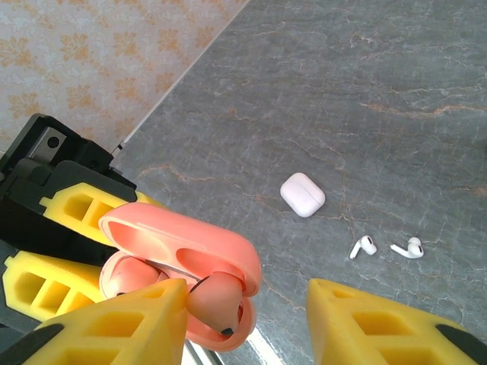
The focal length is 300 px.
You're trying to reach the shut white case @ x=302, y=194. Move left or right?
Right.

